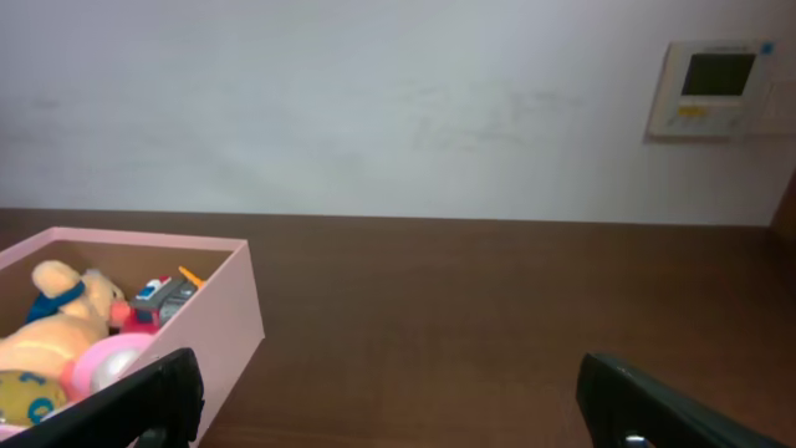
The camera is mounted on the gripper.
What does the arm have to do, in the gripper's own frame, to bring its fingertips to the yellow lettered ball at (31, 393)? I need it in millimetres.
left by 225, down by 128, forward by 108
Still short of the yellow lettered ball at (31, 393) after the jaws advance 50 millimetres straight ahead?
yes
